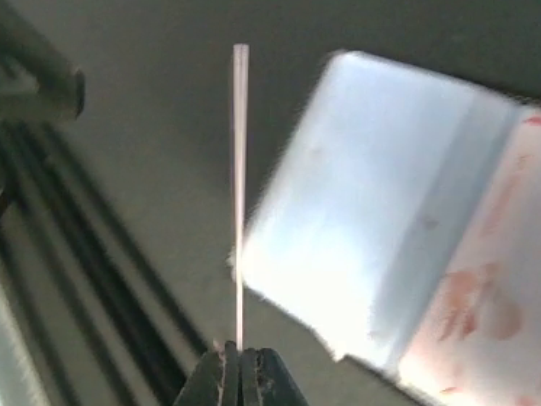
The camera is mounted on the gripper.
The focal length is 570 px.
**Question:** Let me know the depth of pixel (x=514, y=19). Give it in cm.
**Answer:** 19.4 centimetres.

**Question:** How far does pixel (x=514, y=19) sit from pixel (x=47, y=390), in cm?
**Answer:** 26.5 centimetres.

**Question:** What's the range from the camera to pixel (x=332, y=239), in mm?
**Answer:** 201 millimetres.

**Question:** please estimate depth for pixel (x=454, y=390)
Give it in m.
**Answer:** 0.170 metres.

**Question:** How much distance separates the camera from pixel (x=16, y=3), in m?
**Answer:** 0.425 metres.

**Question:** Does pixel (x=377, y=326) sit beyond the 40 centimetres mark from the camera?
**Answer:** Nope.

